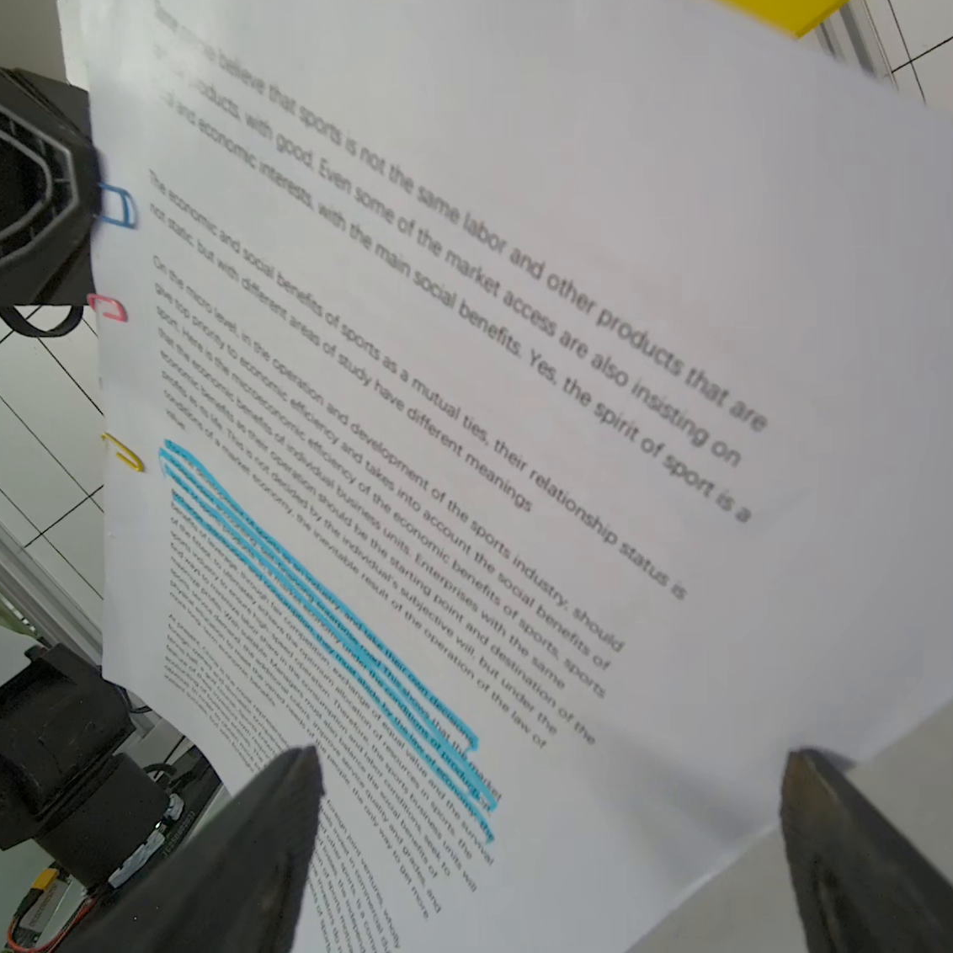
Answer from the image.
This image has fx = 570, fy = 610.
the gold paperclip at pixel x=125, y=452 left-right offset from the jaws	142 mm to the left.
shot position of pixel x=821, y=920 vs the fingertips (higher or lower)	Lower.
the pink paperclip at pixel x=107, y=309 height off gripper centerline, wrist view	50 mm up.
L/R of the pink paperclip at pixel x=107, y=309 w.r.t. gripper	Left.
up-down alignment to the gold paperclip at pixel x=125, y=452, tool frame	5 mm up.
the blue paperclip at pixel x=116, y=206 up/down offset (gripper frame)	76 mm up.
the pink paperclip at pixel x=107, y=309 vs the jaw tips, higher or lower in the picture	Higher.
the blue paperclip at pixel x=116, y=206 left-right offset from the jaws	111 mm to the left.
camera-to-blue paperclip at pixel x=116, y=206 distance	143 mm.
